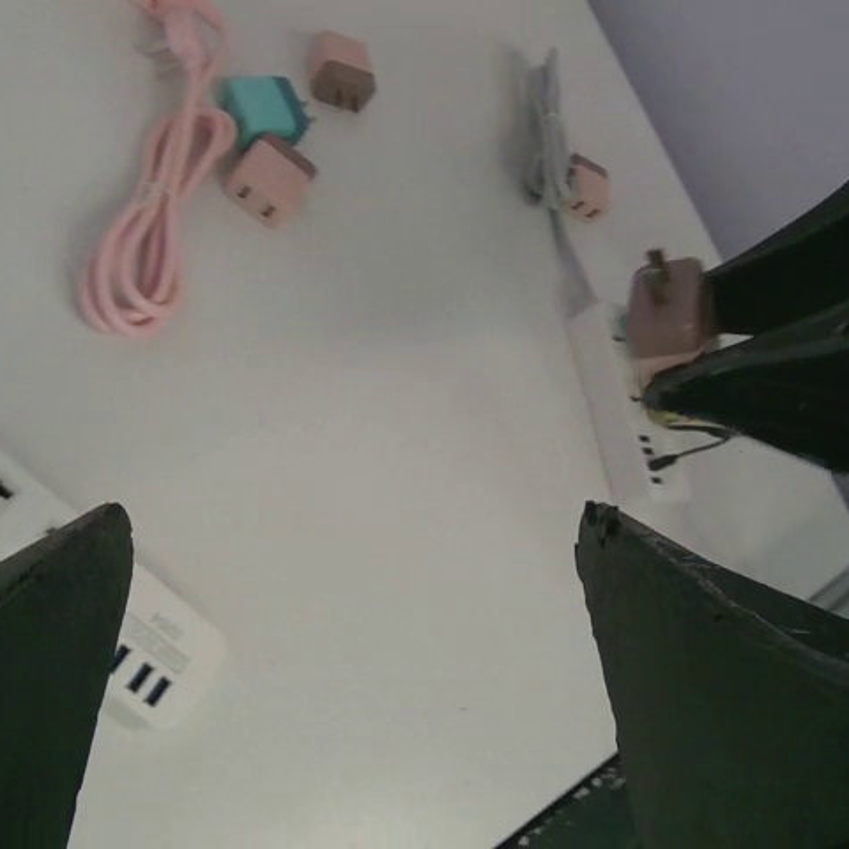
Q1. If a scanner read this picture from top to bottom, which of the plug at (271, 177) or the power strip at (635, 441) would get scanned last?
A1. the power strip

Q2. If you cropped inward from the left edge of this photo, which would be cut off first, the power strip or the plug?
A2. the plug

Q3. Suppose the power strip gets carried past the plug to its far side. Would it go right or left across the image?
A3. left

